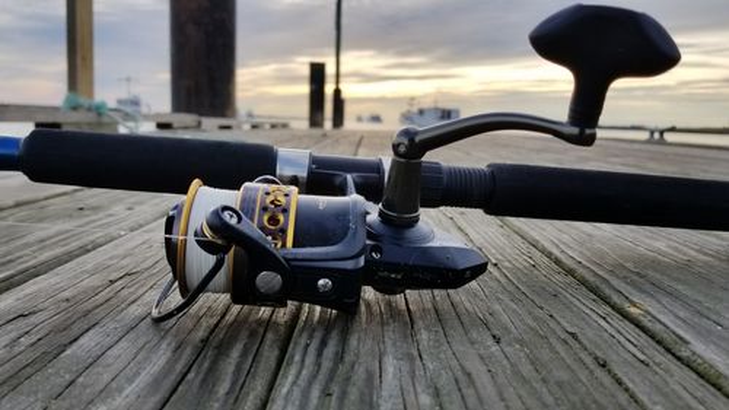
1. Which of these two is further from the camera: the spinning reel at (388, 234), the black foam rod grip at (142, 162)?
The black foam rod grip.
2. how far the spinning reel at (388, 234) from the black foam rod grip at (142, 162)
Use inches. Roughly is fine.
6 inches.
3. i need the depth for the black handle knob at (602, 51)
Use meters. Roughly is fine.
0.30 meters.
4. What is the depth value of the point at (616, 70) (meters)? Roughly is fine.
0.30 meters.
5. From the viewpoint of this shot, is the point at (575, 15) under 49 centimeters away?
Yes.
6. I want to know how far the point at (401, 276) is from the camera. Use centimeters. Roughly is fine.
31 centimeters.
